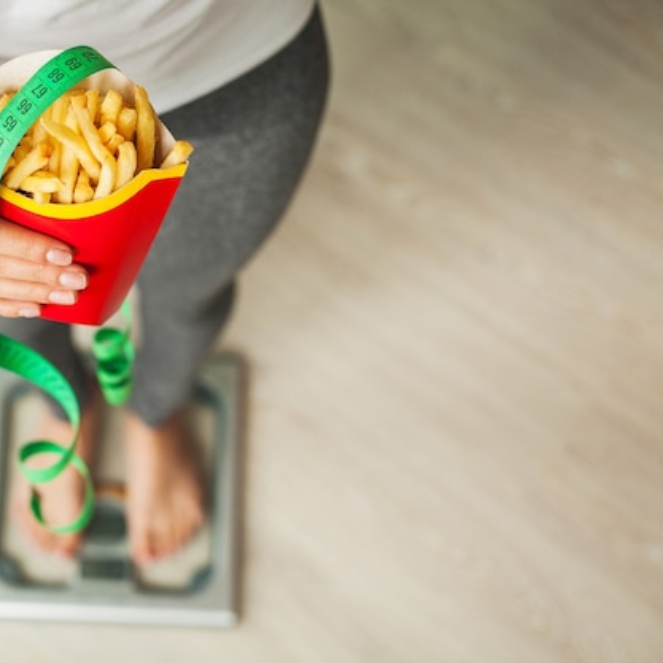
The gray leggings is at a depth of 3.3 ft.
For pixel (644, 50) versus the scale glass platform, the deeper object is pixel (644, 50).
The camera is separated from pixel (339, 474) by 4.7 ft.
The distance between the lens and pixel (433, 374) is 4.9 ft.
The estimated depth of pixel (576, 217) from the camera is 5.1 ft.
